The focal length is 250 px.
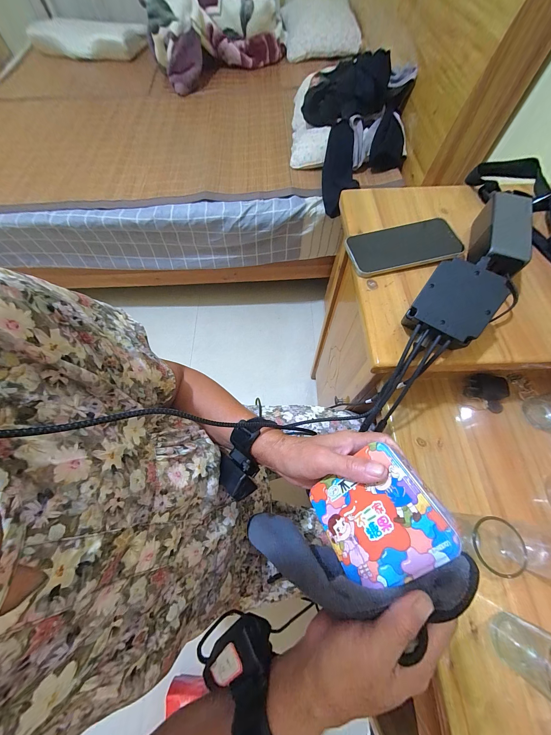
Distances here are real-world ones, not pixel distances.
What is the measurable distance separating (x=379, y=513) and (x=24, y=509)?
0.257 meters

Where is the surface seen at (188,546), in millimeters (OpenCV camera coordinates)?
(-98, 203, 281)

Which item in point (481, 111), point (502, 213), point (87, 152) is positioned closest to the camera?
point (502, 213)

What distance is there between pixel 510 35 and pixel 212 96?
1.246 metres

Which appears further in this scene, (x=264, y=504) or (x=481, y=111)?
(x=481, y=111)

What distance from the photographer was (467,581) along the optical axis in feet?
0.622

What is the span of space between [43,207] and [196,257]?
513 millimetres

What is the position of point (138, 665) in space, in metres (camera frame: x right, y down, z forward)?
(-0.119, 0.261, 0.216)

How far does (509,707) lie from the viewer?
24.5cm

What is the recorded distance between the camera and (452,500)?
0.325 metres

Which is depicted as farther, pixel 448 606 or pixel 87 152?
pixel 87 152

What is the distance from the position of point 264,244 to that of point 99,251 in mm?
641

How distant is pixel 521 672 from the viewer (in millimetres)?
255

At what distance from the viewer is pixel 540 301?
34.3 centimetres

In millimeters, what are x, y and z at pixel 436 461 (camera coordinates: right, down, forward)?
(230, 134, 350)

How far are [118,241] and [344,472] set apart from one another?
111.7cm

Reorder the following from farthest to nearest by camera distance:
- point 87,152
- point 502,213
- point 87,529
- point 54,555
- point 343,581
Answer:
1. point 87,152
2. point 502,213
3. point 343,581
4. point 87,529
5. point 54,555

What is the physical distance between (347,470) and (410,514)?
2.28 inches

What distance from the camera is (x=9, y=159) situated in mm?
1034

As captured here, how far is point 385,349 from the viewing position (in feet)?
1.040

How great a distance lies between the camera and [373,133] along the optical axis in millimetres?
947

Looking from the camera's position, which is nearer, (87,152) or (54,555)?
(54,555)

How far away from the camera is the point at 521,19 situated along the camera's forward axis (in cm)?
54.6
